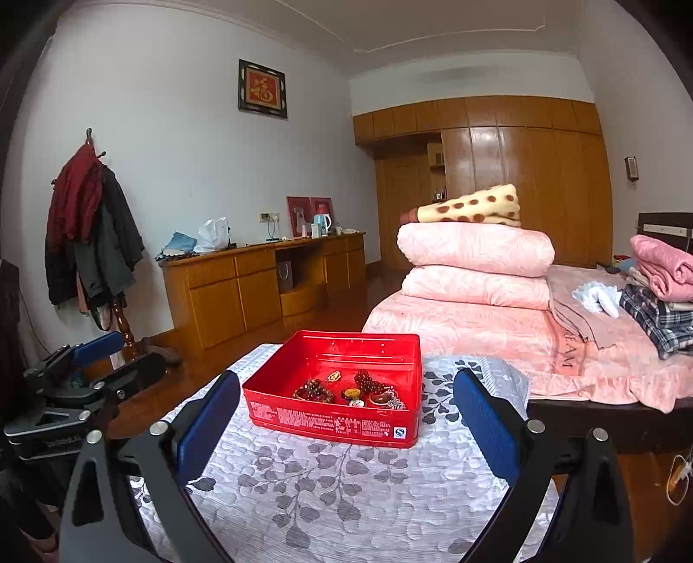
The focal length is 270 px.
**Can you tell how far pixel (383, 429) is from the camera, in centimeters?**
Depth: 29.9 cm.

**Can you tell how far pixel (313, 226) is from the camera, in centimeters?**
Depth: 255.0 cm.

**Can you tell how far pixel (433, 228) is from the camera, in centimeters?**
Depth: 101.1 cm.

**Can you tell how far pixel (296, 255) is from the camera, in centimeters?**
Depth: 259.9 cm.

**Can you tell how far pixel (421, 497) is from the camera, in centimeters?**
Depth: 22.0 cm.

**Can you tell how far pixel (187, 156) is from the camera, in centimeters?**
Depth: 167.3 cm.

